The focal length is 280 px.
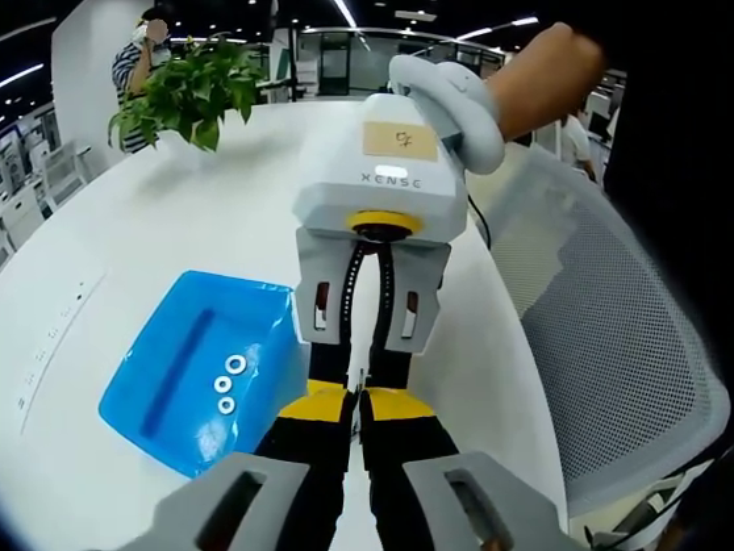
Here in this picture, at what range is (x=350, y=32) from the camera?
13.545 feet

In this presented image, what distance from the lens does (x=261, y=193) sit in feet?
1.55

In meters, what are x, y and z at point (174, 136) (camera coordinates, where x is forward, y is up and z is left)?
(0.483, 0.330, 0.457)

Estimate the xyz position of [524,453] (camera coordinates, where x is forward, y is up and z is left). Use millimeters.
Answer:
(172, -151, -134)

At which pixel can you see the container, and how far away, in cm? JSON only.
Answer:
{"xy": [166, 396], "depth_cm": 18.2}

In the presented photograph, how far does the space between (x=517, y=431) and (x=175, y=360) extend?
31.5 centimetres

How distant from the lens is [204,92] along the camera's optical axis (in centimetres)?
38.4

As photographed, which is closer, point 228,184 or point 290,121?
point 228,184

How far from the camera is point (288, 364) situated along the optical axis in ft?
0.76

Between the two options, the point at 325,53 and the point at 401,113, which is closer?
the point at 401,113

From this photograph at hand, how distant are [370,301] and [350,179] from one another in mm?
220

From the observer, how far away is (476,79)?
0.265ft

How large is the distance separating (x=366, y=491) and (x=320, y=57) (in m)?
6.60

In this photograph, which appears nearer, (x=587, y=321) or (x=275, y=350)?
(x=275, y=350)

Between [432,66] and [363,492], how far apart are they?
0.25m

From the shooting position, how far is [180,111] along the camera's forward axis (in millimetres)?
410

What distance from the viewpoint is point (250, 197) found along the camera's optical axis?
0.46 meters

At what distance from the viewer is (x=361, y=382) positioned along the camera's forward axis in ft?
0.73
